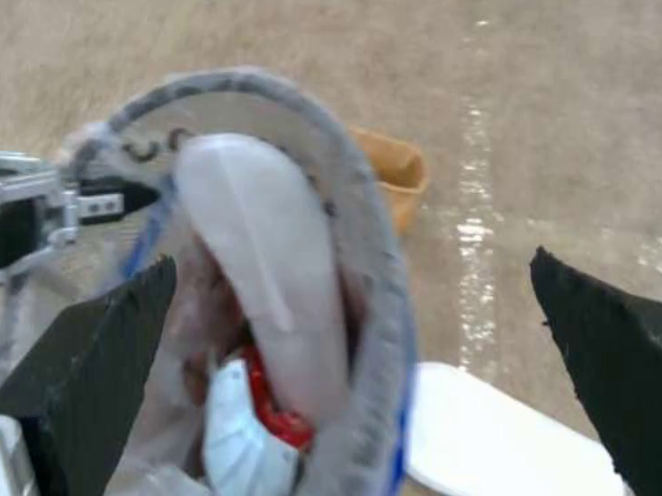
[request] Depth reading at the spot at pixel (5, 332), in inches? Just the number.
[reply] 9.4
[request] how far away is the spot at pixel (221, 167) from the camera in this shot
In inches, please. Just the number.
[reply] 11.1
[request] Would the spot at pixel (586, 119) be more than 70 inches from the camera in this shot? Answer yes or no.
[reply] No.
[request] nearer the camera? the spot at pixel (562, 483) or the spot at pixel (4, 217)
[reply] spot at pixel (4, 217)
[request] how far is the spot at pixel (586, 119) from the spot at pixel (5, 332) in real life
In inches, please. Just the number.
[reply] 29.9
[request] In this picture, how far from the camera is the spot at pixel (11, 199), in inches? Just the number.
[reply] 9.0
